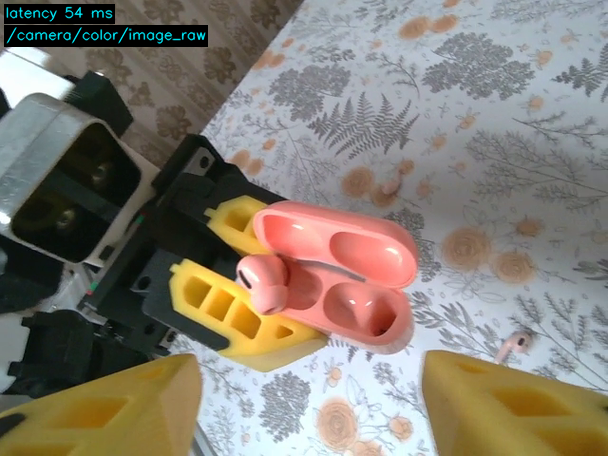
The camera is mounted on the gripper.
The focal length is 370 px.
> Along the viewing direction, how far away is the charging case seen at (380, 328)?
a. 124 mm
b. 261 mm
a.
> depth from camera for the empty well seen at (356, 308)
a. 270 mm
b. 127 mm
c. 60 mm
b.
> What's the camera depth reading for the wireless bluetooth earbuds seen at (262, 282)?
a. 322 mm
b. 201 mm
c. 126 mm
c.
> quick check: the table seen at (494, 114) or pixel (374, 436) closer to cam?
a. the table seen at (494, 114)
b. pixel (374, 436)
b.
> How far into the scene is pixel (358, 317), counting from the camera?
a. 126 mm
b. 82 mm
a.
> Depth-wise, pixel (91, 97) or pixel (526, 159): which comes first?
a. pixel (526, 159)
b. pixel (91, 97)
b.
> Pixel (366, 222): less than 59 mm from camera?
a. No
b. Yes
a.
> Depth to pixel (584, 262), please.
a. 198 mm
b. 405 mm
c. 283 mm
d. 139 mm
c.
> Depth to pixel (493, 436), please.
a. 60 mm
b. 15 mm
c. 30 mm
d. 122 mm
a.
